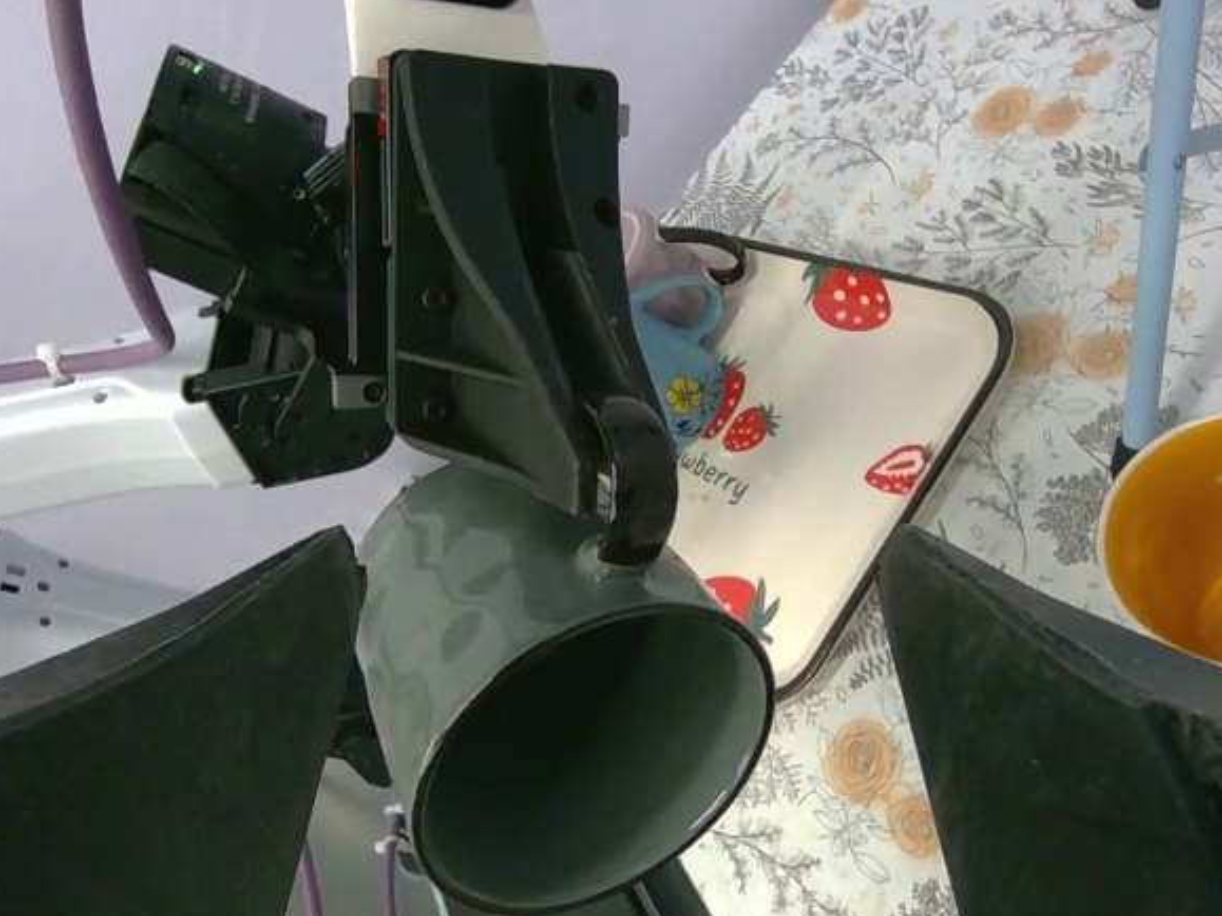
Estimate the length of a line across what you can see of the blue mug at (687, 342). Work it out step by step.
Real size ≈ 10.2 cm
Opposite edges: (668, 280), (711, 421)
Apparent size = √((711 - 668)² + (421 - 280)²) = 147 px
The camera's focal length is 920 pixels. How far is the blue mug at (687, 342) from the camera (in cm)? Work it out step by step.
Distance = focal length × real size / apparent size = 920 × 10.2 / 147 = 63.8 cm
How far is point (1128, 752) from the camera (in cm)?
7.6
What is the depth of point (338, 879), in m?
0.67
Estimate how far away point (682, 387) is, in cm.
60.5
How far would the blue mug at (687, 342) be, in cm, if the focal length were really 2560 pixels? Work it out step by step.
Distance = focal length × real size / apparent size = 2560 × 10.2 / 147 = 177.6 cm
